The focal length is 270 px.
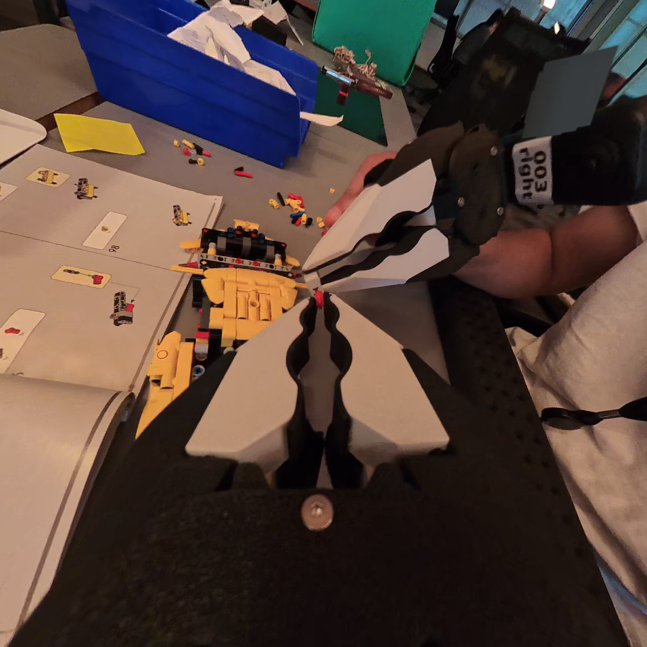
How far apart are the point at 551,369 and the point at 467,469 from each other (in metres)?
0.35

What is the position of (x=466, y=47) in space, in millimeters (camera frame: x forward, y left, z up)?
(3558, -1875, 3615)

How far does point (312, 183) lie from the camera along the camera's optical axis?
1.456 ft

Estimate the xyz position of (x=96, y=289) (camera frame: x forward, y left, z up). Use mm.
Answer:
(223, 187, 28)

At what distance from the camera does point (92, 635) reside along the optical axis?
0.04 m

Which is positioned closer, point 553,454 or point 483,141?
point 483,141

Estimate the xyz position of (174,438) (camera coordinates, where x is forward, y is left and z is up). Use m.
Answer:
(0.066, 0.036, -0.028)

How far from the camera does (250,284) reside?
0.20 metres

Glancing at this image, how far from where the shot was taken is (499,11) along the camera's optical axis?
4084 mm

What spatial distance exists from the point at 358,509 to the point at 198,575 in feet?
0.09

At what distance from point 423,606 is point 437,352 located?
11.98 inches

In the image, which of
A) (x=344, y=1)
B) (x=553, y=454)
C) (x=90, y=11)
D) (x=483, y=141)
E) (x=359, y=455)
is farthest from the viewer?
(x=344, y=1)

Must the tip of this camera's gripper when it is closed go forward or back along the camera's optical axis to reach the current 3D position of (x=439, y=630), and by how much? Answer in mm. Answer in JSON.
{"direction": "back", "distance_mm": 115}

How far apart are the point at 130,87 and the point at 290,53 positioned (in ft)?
0.89

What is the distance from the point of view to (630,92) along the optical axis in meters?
3.70

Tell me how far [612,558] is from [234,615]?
37.1 cm

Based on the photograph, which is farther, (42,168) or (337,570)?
(42,168)

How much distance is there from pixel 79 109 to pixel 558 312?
769 mm

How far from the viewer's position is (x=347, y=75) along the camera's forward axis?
0.89 metres

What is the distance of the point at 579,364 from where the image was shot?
296mm

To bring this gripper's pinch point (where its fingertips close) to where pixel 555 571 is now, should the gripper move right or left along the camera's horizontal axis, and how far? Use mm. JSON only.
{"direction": "right", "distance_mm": 39}

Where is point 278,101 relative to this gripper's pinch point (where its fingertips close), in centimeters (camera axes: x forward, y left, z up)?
(20.3, 5.9, 27.7)

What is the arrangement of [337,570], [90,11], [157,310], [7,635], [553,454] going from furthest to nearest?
1. [90,11]
2. [553,454]
3. [157,310]
4. [7,635]
5. [337,570]

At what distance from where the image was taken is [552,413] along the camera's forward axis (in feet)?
0.96

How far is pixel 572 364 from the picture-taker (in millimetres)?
301

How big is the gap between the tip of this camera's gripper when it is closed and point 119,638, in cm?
13.2
